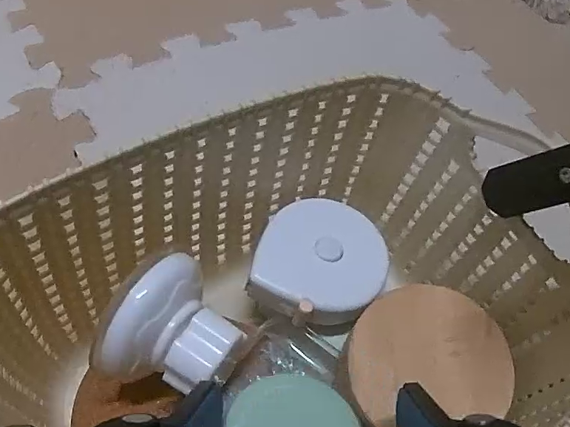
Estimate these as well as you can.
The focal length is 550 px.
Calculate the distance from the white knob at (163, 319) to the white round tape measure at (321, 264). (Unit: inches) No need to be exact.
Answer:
3
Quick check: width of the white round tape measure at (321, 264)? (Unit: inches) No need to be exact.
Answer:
2
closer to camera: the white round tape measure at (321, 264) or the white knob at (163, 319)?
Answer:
white knob
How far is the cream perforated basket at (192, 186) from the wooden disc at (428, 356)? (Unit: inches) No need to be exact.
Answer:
4
